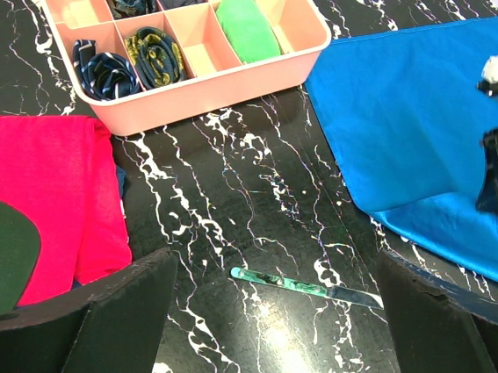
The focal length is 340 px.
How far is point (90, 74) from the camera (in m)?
0.373
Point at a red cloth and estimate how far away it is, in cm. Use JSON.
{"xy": [57, 166], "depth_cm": 36.1}
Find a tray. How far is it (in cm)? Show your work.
Location: (221, 82)
Edge pixels: (66, 68), (311, 68)
Size in the image = 311 - 66 = 245 px
Physical size ≈ 28.6 cm
Depth = focal length × physical size / size in the image = 340 × 28.6 / 245 = 39.7 cm
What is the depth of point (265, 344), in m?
0.384
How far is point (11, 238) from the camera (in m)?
0.328
